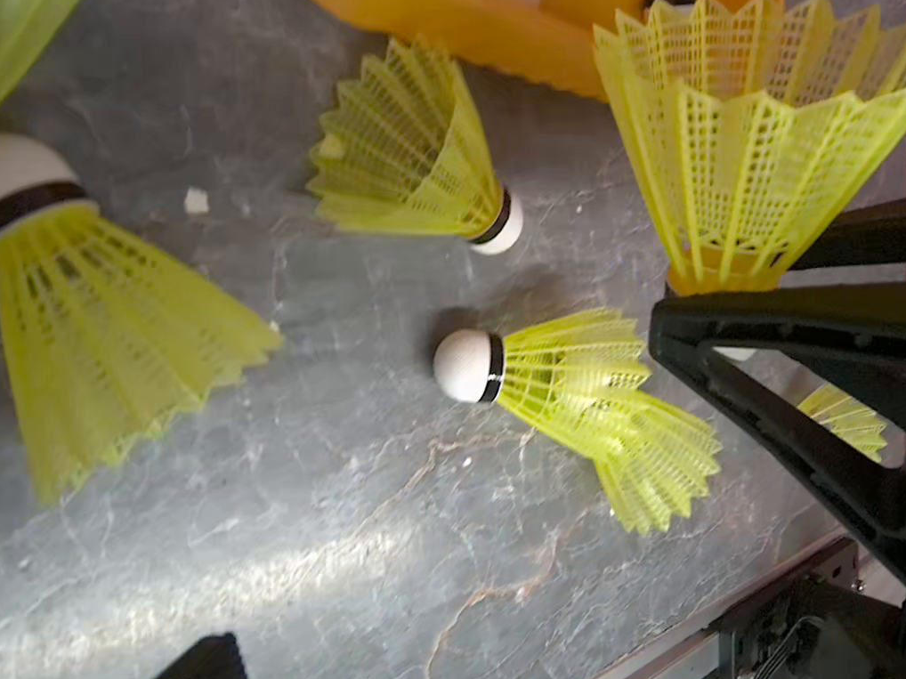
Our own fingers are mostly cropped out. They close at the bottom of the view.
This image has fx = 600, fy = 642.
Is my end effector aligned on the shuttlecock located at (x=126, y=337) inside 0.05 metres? no
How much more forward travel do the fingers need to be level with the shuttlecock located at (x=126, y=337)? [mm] I'd say 55 millimetres.
